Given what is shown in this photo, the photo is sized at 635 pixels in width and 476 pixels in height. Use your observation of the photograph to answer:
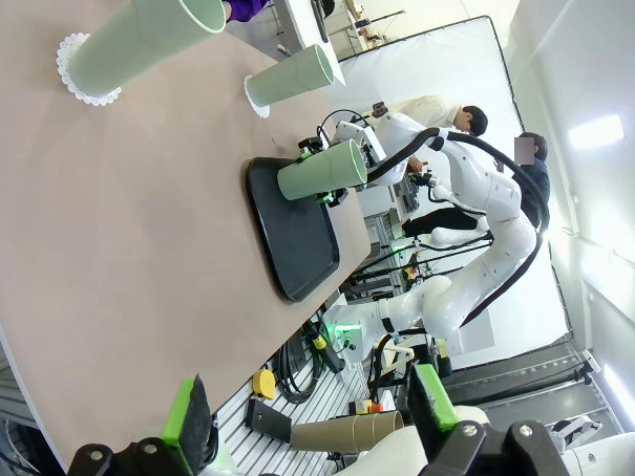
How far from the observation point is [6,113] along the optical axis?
231mm

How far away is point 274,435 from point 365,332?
45.5 cm

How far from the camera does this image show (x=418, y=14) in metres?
4.14

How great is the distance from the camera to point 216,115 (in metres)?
0.60

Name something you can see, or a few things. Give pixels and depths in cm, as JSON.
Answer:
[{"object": "tray", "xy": [295, 237], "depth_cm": 78.4}, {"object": "held cup", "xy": [320, 171], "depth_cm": 67.3}]

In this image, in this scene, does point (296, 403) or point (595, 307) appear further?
point (595, 307)

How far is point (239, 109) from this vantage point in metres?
0.69

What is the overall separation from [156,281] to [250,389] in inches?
16.44

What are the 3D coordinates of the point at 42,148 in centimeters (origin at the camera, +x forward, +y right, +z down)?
(26.7, -24.0, -8.1)

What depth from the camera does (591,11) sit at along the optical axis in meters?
2.51

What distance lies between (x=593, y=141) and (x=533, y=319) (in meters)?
2.02

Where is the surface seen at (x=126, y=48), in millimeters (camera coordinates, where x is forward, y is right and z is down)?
(285, -171, -173)

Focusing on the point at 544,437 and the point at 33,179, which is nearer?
the point at 544,437

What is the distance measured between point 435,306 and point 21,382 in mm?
975

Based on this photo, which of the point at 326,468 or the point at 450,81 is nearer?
the point at 326,468

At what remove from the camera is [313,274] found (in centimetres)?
81.1

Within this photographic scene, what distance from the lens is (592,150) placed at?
10.894 feet

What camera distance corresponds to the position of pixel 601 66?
2701 millimetres
